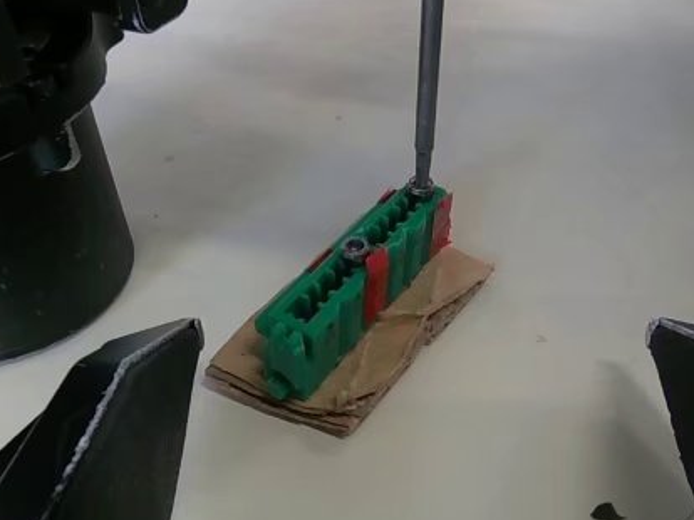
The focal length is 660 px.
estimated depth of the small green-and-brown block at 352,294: 104 mm
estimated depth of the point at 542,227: 139 mm
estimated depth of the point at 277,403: 104 mm
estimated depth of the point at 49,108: 96 mm
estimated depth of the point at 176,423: 91 mm
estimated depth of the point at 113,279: 126 mm
